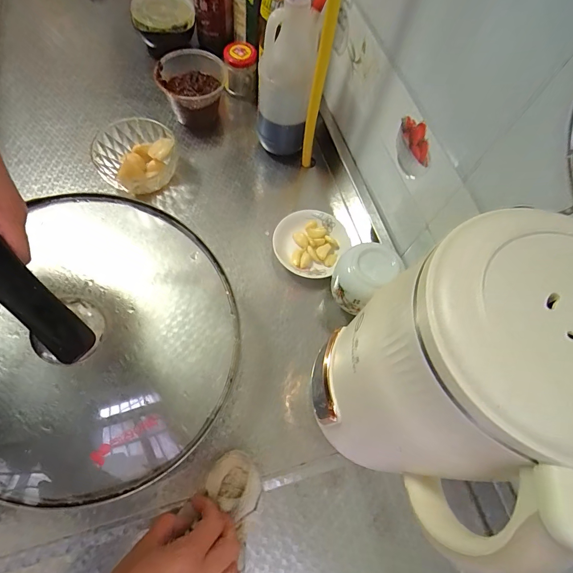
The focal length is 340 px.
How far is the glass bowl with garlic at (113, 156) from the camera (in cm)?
51.6
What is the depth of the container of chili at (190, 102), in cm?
56.6
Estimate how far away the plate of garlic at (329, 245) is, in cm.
49.4
